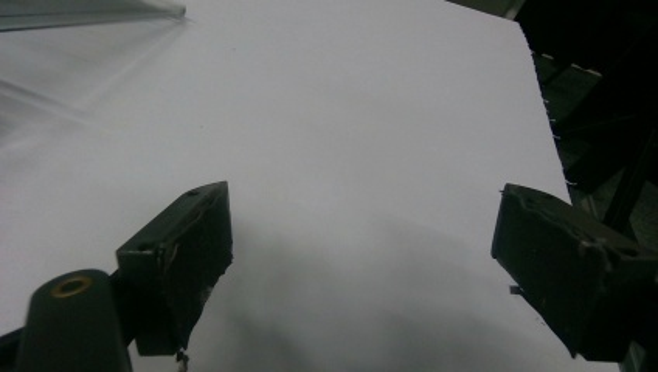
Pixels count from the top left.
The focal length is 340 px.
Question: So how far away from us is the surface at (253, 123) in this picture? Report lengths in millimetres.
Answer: The depth is 170 mm.

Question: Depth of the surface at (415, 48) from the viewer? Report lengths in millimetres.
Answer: The surface at (415, 48) sits about 258 mm away.

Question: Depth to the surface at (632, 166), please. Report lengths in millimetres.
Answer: It's roughly 994 mm from the lens.

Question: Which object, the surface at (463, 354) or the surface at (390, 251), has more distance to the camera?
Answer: The surface at (390, 251) is further.

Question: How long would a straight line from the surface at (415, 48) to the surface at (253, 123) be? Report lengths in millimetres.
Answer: approx 155 mm

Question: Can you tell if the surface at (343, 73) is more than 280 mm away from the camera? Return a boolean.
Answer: false

